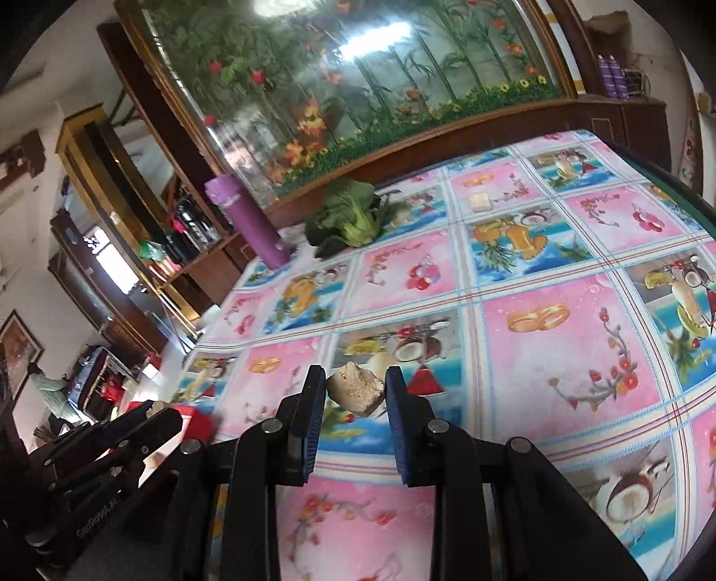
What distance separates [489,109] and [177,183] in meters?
2.002

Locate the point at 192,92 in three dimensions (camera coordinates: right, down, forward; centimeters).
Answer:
(-89.6, -116.1, 98.4)

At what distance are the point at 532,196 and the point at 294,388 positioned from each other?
0.375 meters

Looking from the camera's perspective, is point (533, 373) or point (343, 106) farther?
point (343, 106)

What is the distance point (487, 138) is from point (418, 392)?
3.844 ft

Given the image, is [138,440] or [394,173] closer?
[138,440]

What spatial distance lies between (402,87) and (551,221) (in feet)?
3.629

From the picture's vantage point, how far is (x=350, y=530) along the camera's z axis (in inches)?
5.16

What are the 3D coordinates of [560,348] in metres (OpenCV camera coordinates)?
(0.144, 0.033, 0.152)

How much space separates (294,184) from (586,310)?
137.7 cm

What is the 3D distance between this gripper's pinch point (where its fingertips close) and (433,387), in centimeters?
8.5

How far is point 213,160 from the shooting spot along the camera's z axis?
47.90 inches

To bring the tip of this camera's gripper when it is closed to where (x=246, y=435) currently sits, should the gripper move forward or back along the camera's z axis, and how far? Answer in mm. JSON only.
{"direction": "back", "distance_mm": 58}

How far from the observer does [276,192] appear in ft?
4.411

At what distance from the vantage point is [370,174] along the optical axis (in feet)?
3.736

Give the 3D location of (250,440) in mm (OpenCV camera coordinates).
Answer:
(-30, 41, 69)

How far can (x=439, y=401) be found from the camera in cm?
17.8

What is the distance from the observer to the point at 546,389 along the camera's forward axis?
140 millimetres

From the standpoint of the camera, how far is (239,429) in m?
0.249

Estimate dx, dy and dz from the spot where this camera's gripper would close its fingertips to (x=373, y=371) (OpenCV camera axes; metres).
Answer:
(0.015, 0.022, 0.099)

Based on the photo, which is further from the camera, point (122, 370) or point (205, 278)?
point (122, 370)

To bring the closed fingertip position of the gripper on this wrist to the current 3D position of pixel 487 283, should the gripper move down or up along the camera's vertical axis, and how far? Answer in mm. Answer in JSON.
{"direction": "up", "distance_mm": 54}

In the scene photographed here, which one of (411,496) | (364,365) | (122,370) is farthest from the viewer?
(122,370)

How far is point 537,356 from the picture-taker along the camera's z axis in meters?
0.160

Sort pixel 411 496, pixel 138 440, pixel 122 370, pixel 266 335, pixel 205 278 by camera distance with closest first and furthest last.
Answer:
pixel 138 440
pixel 411 496
pixel 266 335
pixel 205 278
pixel 122 370

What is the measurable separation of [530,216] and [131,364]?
4.530m

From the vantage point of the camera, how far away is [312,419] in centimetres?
8.5
